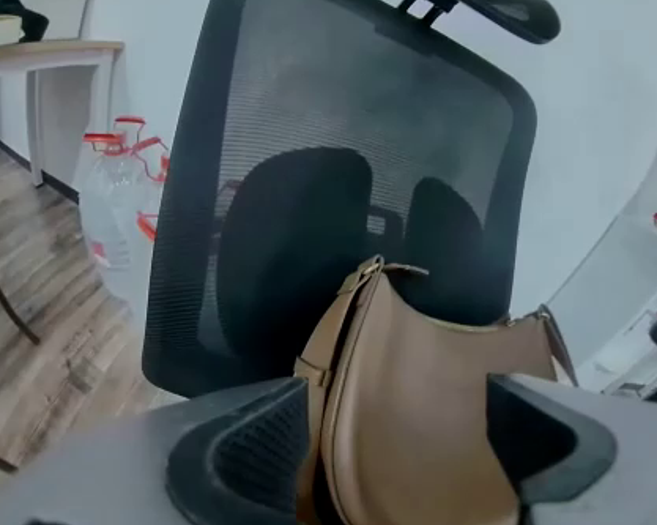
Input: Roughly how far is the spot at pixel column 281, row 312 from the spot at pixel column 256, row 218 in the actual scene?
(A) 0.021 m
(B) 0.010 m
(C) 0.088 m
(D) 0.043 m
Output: C
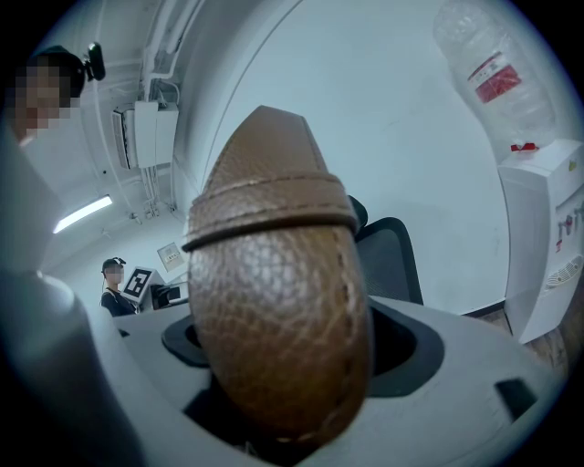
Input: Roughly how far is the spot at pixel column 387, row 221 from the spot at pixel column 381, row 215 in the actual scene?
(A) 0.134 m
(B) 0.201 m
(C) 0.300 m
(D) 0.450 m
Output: A
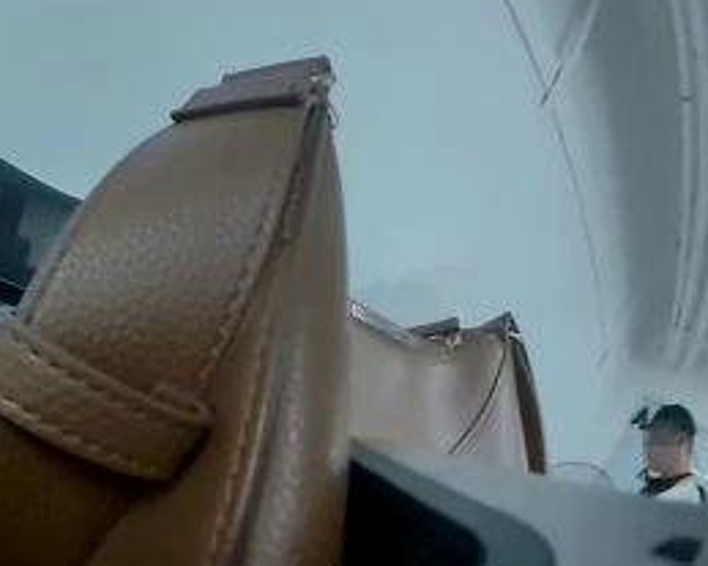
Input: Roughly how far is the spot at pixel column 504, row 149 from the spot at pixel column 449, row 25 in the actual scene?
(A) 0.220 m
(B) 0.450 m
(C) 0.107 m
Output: B
